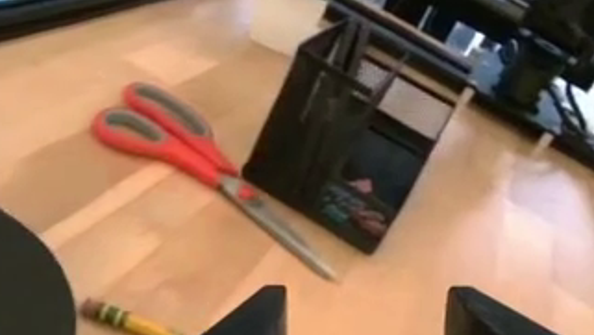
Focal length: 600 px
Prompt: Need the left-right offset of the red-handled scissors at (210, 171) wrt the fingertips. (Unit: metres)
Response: left by 0.071

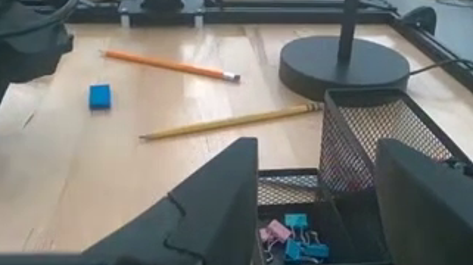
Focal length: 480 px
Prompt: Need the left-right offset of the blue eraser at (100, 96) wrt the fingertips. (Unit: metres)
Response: left by 0.179

